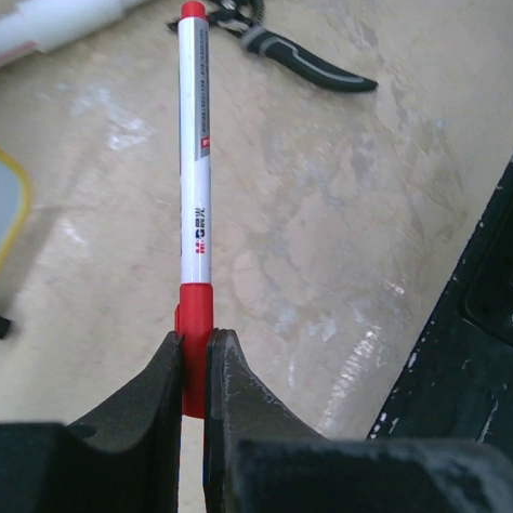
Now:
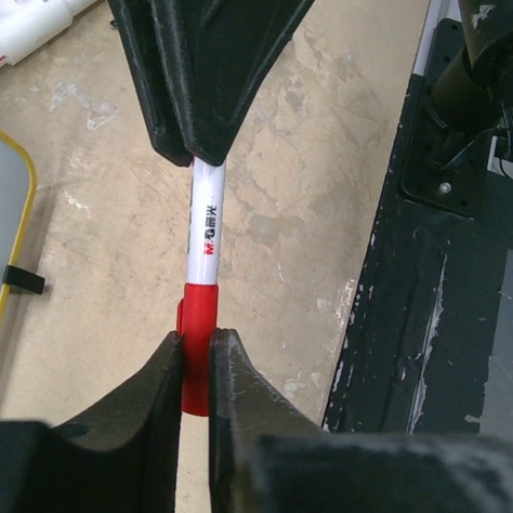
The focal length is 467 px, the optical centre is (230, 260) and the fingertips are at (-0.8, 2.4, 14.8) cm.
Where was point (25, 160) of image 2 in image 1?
[18, 177]
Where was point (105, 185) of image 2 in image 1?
[113, 221]
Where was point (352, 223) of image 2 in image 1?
[392, 333]
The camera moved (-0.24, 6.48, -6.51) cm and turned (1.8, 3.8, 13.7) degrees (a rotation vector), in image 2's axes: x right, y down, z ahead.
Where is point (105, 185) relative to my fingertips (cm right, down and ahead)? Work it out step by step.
Match in image 1: (113, 221)
Lens distortion: small
Corrected for the turn = (113, 221) rotated by (-1.8, -3.8, -13.7) degrees = (76, 268)
Shift in y = 268 - 185 = 83 px
Pixels from centre = 268 - 260 = 8 px
Depth = (focal length * move down - pixels from centre * move ahead) / shift = (467 * 6.48 - 8 * (-6.51)) / 83 = (3026.16 - (-52.08)) / 83 = 3078.24 / 83 = 37.1 cm
Right of the camera = (x - centre x) * depth / focal length = (105 - 230) * 37.1 / 467 = -9.9 cm
Down from the camera = (y - centre y) * depth / focal length = (185 - 260) * 37.1 / 467 = -6.0 cm
From the fingertips = (right, down, depth) - fingertips = (-9.9, -6.0, 37.1) - (-0.8, 2.4, 14.8) = (-9.1, -8.4, 22.3) cm
Would the fingertips close on that exact spot? no
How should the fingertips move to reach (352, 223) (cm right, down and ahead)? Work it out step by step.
Match in image 1: (392, 333)
Lens distortion: small
Corrected for the turn = (392, 333) rotated by (-1.8, -3.8, -13.7) degrees = (373, 310)
Shift in y = 310 - 223 = 87 px
Pixels from centre = 310 - 260 = 50 px
Depth = (focal length * move down - pixels from centre * move ahead) / shift = (467 * 6.48 - 50 * (-6.51)) / 87 = (3026.16 - (-325.5)) / 87 = 3351.66 / 87 = 38.5 cm
Right of the camera = (x - centre x) * depth / focal length = (352 - 230) * 38.5 / 467 = 10.1 cm
Down from the camera = (y - centre y) * depth / focal length = (223 - 260) * 38.5 / 467 = -3.1 cm
From the fingertips = (right, down, depth) - fingertips = (10.1, -3.1, 38.5) - (-0.8, 2.4, 14.8) = (10.9, -5.5, 23.7) cm
Would the fingertips close on that exact spot? no
